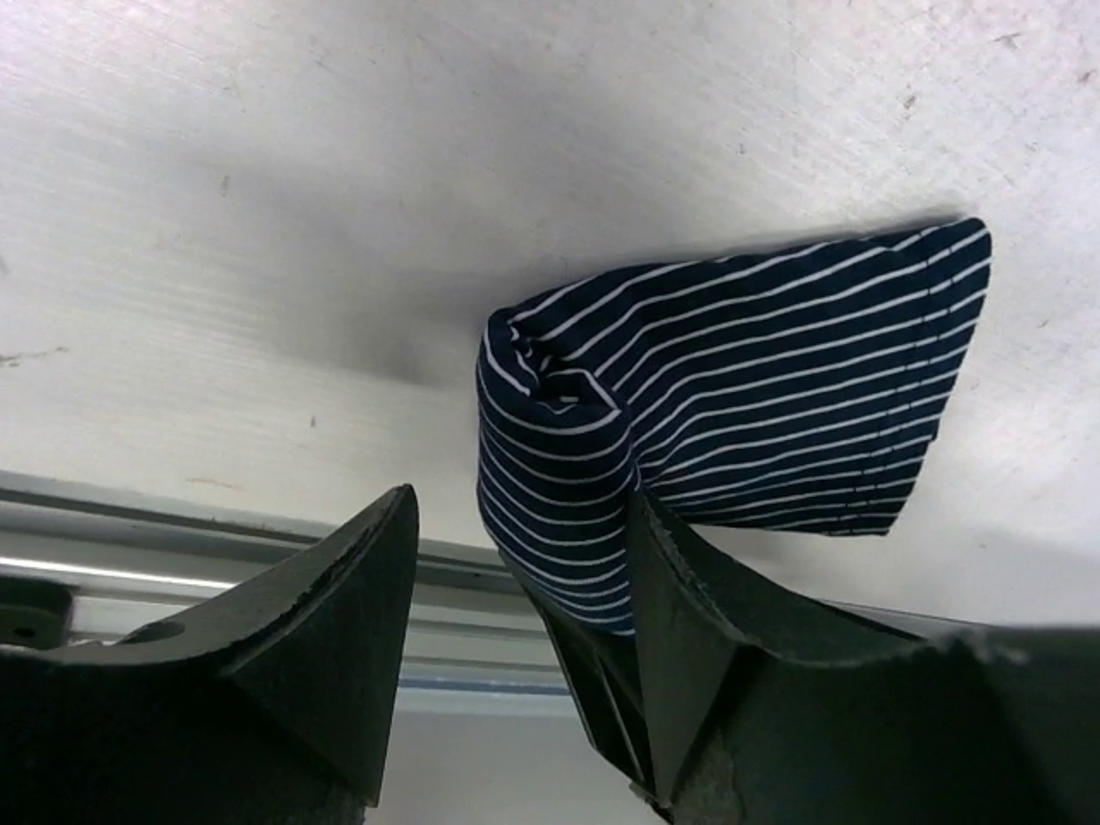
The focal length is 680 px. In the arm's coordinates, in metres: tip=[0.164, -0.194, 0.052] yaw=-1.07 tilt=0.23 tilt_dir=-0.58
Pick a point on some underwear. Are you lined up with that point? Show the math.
Underwear: at (757, 389)
Spot straight below the gripper: (522, 490)
Gap right in the image ≈ 0.067 m
Gap up in the image ≈ -0.005 m (measured in the arm's xy plane; from this camera angle, the point appears above the landing spot)
Image right, in the arm's axes = (cos(yaw), sin(yaw)) = (cos(-1.07), sin(-1.07)) = (0.480, -0.877)
Image up, in the arm's axes = (-sin(yaw), cos(yaw)) = (0.877, 0.480)
Move = gap right × image right + gap up × image up = 0.067 × (0.480, -0.877) + (-0.005) × (0.877, 0.480) = (0.028, -0.061) m
Target = tip + move = (0.164, -0.194) + (0.028, -0.061) = (0.192, -0.255) m
Distance to move = √(0.028² + (-0.061)²) = 0.067 m
Lined up (within 0.02 m)? 0.067 ≥ 0.02, so no
